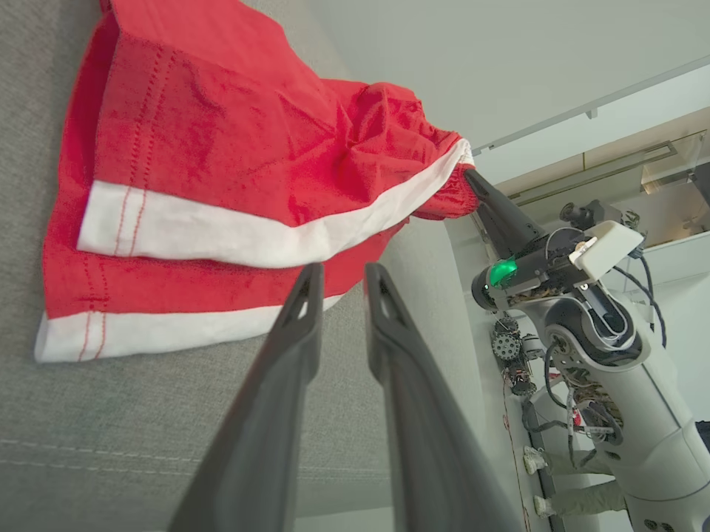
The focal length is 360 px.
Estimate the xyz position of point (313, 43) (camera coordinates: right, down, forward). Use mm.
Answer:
(-38, -209, 331)

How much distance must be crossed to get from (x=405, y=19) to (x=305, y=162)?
0.615 meters

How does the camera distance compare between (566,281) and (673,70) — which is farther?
(673,70)

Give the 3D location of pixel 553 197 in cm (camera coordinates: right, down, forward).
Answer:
(189.9, -65.5, 355.1)

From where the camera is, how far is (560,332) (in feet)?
0.919

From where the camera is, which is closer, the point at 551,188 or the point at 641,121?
the point at 641,121

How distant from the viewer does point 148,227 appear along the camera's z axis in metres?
0.126

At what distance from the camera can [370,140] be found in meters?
0.245

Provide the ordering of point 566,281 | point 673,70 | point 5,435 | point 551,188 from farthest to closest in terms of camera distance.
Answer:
point 551,188 > point 673,70 > point 566,281 > point 5,435

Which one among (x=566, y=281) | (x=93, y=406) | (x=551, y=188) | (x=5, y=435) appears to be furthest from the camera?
(x=551, y=188)

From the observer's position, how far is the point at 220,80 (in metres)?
0.129

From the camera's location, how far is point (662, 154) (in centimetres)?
312.1

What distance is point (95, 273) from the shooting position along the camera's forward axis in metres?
0.120

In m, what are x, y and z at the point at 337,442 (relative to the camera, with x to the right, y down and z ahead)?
(-0.012, 0.123, 0.254)

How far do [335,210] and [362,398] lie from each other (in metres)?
0.149

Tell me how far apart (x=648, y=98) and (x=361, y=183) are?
352.4 cm

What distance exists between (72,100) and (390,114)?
0.207m

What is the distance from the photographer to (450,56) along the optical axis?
0.719 m

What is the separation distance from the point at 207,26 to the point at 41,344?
0.127 m

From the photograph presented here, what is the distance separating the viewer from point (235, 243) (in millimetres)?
153

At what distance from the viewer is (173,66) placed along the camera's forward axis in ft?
0.376

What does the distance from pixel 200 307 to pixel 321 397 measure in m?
0.114

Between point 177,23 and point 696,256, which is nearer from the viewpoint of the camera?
point 177,23
